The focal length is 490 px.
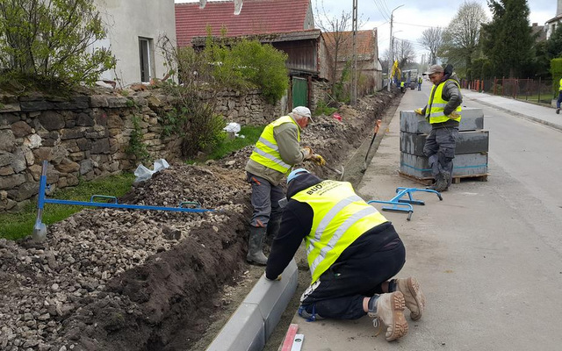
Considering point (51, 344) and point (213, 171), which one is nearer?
point (51, 344)

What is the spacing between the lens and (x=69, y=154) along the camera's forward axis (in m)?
6.75

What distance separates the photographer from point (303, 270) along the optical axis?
5.65 metres

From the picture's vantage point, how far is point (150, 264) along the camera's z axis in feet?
14.5

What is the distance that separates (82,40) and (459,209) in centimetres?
599

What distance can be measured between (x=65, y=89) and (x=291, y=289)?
426 centimetres

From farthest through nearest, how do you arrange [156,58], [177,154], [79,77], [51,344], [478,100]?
[478,100]
[156,58]
[177,154]
[79,77]
[51,344]

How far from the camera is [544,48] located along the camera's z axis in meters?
42.3

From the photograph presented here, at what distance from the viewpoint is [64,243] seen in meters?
4.73

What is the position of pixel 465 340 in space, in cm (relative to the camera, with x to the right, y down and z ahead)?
(139, 124, 367)

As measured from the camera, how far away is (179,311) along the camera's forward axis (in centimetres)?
439

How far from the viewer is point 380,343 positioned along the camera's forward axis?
11.8 ft

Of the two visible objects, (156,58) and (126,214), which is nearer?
(126,214)

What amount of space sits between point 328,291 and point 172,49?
287 inches

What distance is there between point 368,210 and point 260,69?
11.3 m

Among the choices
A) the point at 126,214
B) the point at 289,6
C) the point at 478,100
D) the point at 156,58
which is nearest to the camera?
the point at 126,214

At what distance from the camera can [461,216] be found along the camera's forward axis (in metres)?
7.02

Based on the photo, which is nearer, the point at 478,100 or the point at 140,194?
the point at 140,194

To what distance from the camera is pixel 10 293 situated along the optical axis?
3.79 m

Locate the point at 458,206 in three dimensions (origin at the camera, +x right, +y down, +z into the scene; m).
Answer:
(2.75, 0.48, 7.55)

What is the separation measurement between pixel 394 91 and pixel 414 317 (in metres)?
51.3

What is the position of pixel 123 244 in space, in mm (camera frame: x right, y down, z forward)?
(-1580, 691, 4902)

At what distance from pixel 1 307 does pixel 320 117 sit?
1444 centimetres
